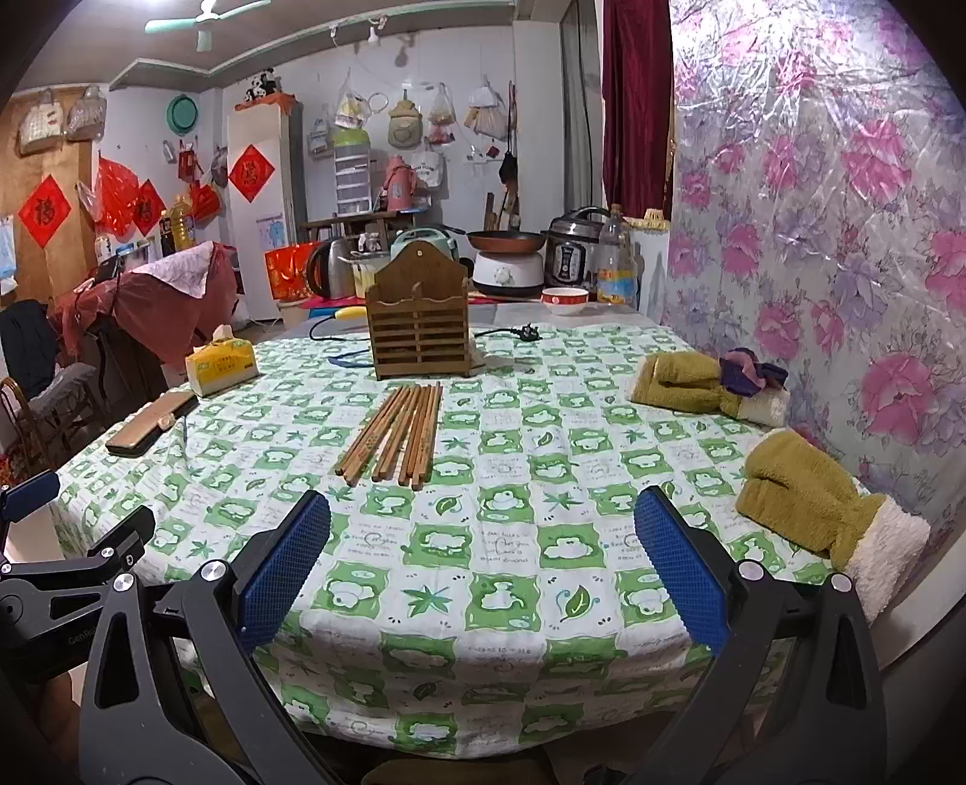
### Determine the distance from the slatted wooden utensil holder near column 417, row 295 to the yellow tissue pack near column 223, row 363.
about 351 millimeters

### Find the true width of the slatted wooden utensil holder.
about 143 millimeters

